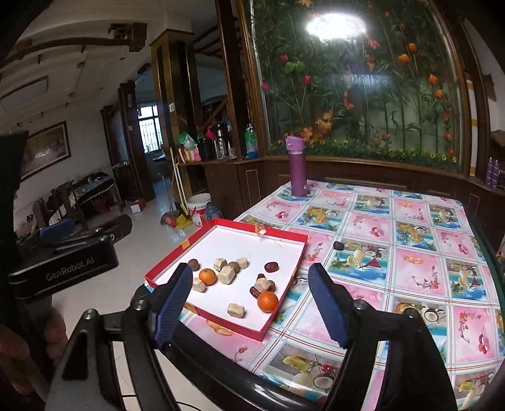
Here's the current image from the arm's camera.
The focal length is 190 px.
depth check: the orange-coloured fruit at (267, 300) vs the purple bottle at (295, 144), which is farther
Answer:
the purple bottle
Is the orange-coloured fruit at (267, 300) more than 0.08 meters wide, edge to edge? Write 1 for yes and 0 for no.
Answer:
0
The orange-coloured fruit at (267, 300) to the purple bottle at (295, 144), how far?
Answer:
0.530 meters
